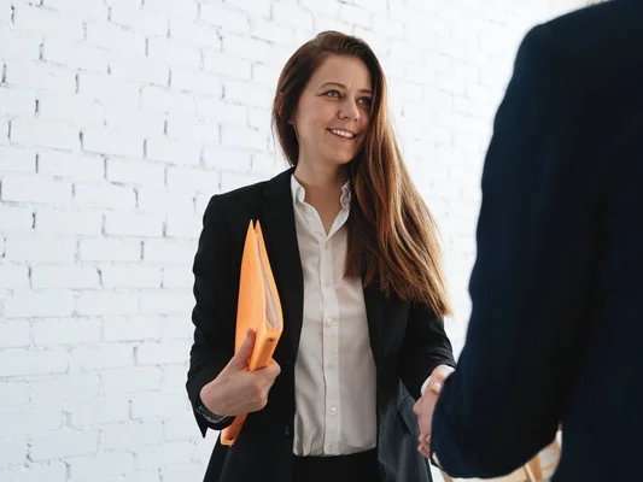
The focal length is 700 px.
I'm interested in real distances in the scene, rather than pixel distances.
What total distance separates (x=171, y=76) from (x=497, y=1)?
6.48ft

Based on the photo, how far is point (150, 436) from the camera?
236 cm

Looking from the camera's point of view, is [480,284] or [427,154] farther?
[427,154]

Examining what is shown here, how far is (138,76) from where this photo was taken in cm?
237

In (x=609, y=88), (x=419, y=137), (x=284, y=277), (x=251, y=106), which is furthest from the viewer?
(x=419, y=137)

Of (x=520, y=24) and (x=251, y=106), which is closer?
(x=251, y=106)

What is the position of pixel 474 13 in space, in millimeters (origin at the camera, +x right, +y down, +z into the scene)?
(773, -1147, 3506)

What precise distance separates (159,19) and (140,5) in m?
0.08

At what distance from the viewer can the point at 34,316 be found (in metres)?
2.13

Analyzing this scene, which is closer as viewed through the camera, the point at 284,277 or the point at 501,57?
the point at 284,277

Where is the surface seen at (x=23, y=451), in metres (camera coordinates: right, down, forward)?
(-0.90, 0.64, 2.11)

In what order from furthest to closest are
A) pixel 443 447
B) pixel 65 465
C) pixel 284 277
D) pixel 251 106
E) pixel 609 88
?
pixel 251 106, pixel 65 465, pixel 284 277, pixel 443 447, pixel 609 88

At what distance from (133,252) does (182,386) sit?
503 mm

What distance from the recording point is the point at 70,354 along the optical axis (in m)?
2.21

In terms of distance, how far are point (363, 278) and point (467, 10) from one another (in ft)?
7.99

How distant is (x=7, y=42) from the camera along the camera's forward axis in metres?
2.11

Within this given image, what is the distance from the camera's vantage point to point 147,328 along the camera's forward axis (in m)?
2.37

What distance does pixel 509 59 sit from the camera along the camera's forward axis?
3.67 m

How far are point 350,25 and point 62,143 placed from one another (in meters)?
1.38

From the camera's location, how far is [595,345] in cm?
56

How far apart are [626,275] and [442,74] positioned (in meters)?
2.96

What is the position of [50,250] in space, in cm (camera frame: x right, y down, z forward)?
(-85, 3, 218)

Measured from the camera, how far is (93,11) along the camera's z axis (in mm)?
2273
